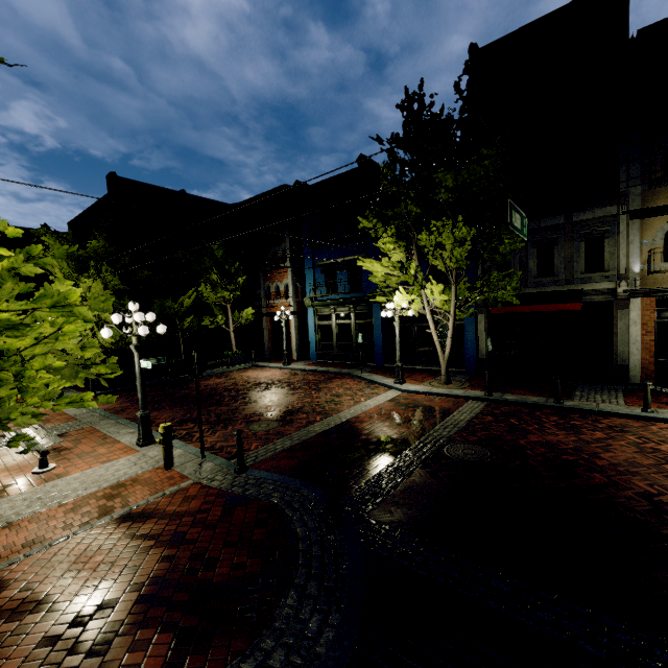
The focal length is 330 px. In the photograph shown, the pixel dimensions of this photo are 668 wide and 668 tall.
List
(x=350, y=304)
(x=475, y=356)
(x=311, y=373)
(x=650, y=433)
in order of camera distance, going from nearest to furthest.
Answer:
(x=650, y=433), (x=475, y=356), (x=311, y=373), (x=350, y=304)

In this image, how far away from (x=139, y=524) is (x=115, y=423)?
669 centimetres

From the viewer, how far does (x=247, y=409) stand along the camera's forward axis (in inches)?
470

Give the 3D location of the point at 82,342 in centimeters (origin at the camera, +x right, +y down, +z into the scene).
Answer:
(-1151, 41, 1532)

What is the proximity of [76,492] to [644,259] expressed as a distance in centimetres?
1812

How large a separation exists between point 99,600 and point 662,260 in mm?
17381

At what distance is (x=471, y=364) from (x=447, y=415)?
257 inches

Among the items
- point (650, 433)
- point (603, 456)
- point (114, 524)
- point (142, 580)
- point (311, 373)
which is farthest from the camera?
point (311, 373)

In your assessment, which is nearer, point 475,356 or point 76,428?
point 76,428

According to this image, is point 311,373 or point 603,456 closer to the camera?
point 603,456

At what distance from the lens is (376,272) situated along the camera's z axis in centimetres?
1419

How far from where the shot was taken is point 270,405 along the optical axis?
1233 cm

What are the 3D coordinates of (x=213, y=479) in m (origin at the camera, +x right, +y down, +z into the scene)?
(-2.38, 2.88, 6.60)

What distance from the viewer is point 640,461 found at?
21.9 ft

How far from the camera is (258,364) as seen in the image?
71.5ft

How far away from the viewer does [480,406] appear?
10.8 m

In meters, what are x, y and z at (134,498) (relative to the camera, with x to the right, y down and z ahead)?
(-3.65, 3.00, 6.10)

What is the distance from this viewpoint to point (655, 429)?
8.20 m

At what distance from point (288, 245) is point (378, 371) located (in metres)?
11.1

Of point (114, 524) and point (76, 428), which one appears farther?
point (76, 428)

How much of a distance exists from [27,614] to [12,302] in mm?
4148

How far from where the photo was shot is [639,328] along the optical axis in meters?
12.0

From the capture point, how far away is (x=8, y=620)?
145 inches
